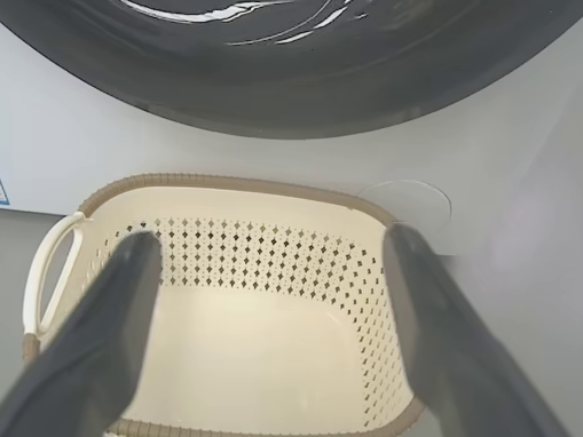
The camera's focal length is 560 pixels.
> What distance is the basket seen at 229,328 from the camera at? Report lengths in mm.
~562 millimeters
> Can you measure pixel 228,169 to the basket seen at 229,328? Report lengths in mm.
~155 millimeters
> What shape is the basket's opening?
A rounded rectangle
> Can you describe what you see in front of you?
I see an empty cream-coloured basket with a tan rim and small holes in its sides, sitting between my two gripper fingers. Above it is a white surface with a large, dark, glossy curved shape, which looks like the front of a washing machine.
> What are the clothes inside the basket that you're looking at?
There are none; the basket looks empty.
